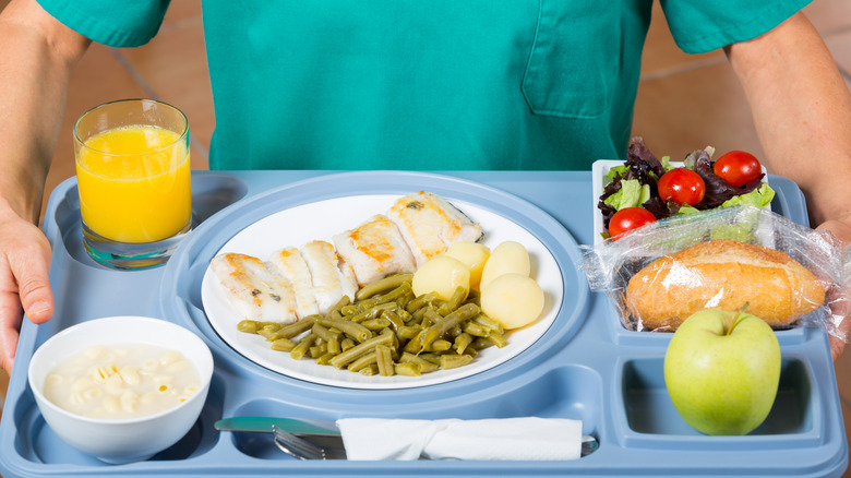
Ignore everything else; how wide is the cutlery at <316, 433>, in cm?
2.1 centimeters
How wide is the white bowl at <122, 430> where the fingers would close on it, in cm?
9.7 centimeters
The white paper napkin at <462, 439> — real length, in cm?
13.3 centimeters
Okay, and how long is the cutlery at <316, 433>, in cm?
21.7 centimeters
What does the bread roll at <723, 285> measure lengthwise, in cm?
11.9 centimeters
Give me the longest visible dimension of the white plate at <335, 224>. Report lengths in cm.
24.4 centimeters
Find the distance between the bread roll at <723, 285> and the camera. Report lengths in cm.
86.7 centimeters
Depth-wise, the white plate at <335, 224> or the white bowl at <122, 430>: which comes first?
The white bowl
